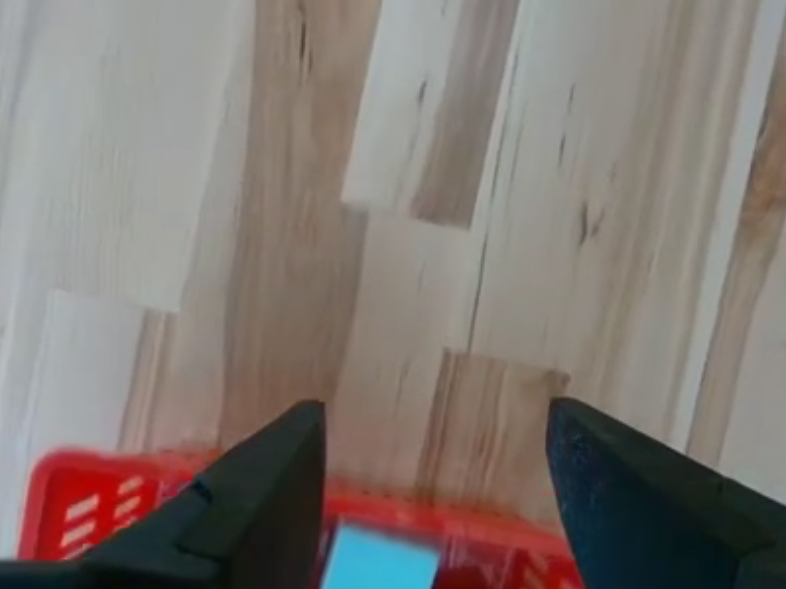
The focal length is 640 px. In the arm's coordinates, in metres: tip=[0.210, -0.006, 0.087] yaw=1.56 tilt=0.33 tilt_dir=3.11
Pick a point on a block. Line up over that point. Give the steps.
Block: pixel (379, 568)
Going straight down, the gripper lands at: (415, 373)
Error right in the picture ~ -0.012 m
Error up in the picture ~ -0.052 m
Picture right, in the arm's axes = (cos(yaw), sin(yaw)) = (cos(1.56), sin(1.56)) = (0.011, 1.000)
Picture up, in the arm's axes = (-sin(yaw), cos(yaw)) = (-1.000, 0.011)
Move = error right * picture right + error up * picture up = -0.012 * (0.011, 1.000) + (-0.052) * (-1.000, 0.011) = (0.052, -0.013) m
New position = tip + move = (0.210, -0.006) + (0.052, -0.013) = (0.262, -0.019) m
Length of the move = sqrt(0.052**2 + (-0.013)**2) = 0.054 m
Lined up before the move (within 0.02 m)? 0.054 >= 0.02, so no
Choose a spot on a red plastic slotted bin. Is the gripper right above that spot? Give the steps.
Red plastic slotted bin: pixel (95, 491)
Going straight down, the gripper lands at: (415, 373)
Error right in the picture ~ -0.090 m
Error up in the picture ~ -0.028 m
Picture right, in the arm's axes = (cos(yaw), sin(yaw)) = (cos(1.56), sin(1.56)) = (0.011, 1.000)
Picture up, in the arm's axes = (-sin(yaw), cos(yaw)) = (-1.000, 0.011)
Move = error right * picture right + error up * picture up = -0.090 * (0.011, 1.000) + (-0.028) * (-1.000, 0.011) = (0.027, -0.090) m
New position = tip + move = (0.210, -0.006) + (0.027, -0.090) = (0.237, -0.096) m
Length of the move = sqrt(0.027**2 + (-0.090)**2) = 0.094 m
Lined up (within 0.02 m)? 0.094 >= 0.02, so no
